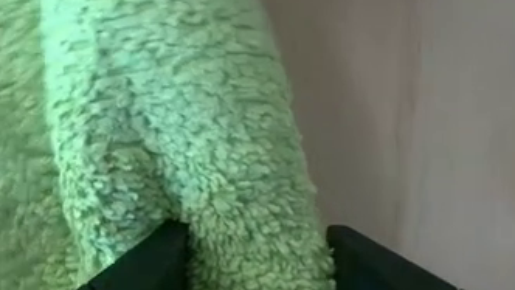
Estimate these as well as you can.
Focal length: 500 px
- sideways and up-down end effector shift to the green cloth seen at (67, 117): left: 0.038 m, up: 0.031 m
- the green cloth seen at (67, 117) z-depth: 0.094 m
